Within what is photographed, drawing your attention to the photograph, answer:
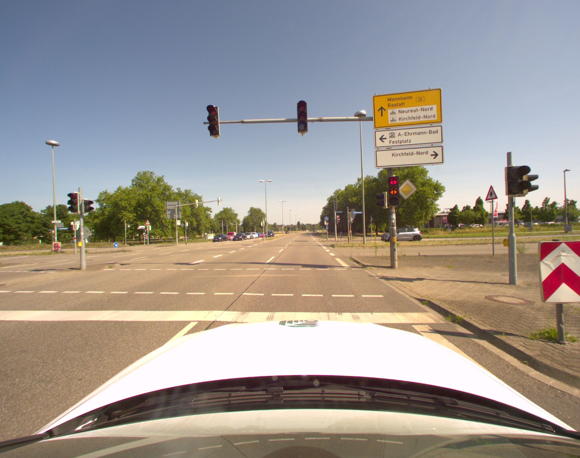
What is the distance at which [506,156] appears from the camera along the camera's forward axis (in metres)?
6.40

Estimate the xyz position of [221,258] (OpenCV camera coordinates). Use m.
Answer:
(-3.99, 1.70, 14.19)

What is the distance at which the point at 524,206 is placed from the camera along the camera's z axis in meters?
74.6

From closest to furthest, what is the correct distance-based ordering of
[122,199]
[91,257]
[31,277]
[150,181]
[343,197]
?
[31,277] < [91,257] < [122,199] < [150,181] < [343,197]

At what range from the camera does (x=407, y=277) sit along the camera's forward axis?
758 centimetres

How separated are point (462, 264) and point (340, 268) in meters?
4.73

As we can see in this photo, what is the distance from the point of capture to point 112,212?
5820cm

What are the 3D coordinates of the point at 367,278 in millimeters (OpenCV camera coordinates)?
(2439, 1526, 7510)

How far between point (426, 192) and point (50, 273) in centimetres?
4846

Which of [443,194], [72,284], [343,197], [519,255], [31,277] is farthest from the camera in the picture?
[343,197]

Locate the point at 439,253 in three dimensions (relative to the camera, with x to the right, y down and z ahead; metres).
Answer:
(9.04, 1.46, 14.31)

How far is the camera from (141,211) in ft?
161

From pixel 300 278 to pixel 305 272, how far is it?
99cm

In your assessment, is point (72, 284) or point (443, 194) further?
point (443, 194)

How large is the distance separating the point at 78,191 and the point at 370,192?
151 ft

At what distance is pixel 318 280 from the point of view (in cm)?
738

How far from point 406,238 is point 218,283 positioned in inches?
902

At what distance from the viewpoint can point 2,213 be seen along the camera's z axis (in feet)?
183

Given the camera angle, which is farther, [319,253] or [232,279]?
[319,253]

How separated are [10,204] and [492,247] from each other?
9021cm

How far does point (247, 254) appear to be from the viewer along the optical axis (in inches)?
648

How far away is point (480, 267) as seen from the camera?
874 centimetres

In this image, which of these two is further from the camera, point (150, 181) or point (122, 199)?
point (150, 181)
